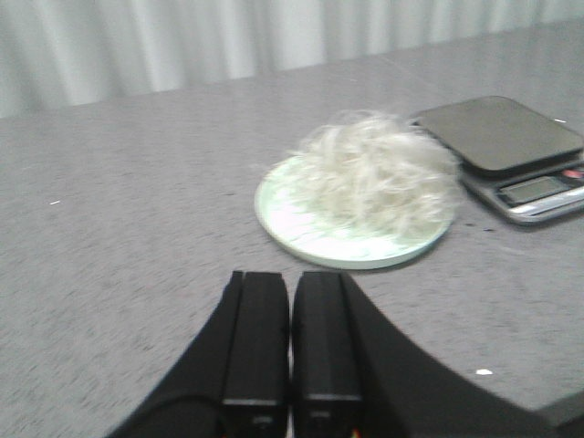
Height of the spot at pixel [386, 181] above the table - 2in
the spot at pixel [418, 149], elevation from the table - 3in
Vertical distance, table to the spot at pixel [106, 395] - 0in
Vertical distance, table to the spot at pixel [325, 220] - 1in
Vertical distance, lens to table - 11in
